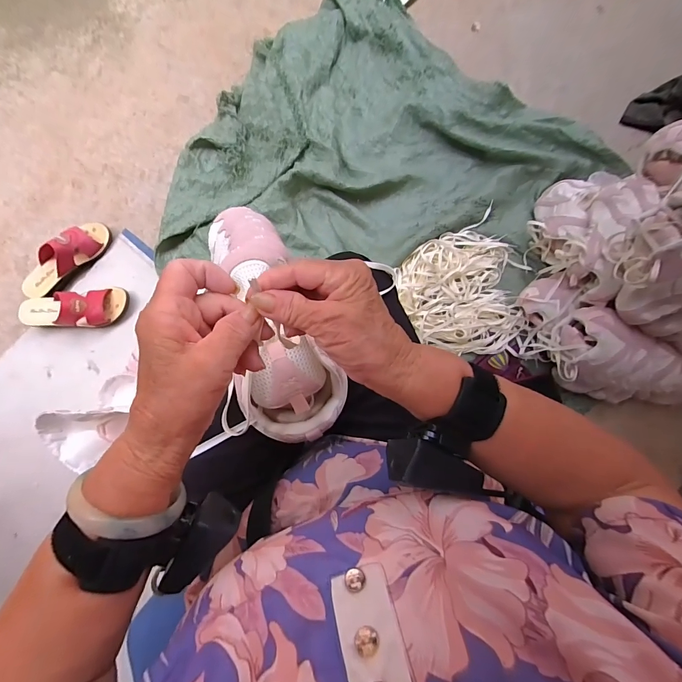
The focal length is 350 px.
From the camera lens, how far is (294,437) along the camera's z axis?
1.197ft

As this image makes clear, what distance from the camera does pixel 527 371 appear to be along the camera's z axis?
82.4 centimetres

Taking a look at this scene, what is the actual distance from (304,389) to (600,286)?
2.047 ft

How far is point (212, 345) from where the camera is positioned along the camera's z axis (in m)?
0.207

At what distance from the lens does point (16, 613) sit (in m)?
0.201

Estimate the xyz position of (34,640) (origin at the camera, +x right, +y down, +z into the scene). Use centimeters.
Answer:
(-17.1, 16.7, 19.4)

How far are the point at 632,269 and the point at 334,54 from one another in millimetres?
888

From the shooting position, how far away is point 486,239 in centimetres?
86.5

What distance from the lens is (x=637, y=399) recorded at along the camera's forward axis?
81.8 centimetres

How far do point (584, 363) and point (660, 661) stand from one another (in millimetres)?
649

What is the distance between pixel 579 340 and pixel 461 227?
1.212 feet

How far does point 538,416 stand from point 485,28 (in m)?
1.177

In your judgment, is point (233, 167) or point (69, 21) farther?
point (69, 21)

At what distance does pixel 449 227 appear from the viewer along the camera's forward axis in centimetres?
83.5

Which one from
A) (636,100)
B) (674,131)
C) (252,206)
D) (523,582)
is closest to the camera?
(523,582)

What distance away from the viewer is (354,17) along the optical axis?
914 mm

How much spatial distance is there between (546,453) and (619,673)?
11.7 centimetres

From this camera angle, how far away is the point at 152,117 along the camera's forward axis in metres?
0.912

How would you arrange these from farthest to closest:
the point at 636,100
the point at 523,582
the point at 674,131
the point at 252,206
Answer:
the point at 636,100 > the point at 252,206 > the point at 674,131 > the point at 523,582

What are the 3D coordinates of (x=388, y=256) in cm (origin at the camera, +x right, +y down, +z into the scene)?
(11.2, -20.0, 82.5)

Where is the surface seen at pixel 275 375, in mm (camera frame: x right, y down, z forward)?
(-67, 35, 356)

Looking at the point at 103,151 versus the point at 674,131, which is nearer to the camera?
the point at 674,131
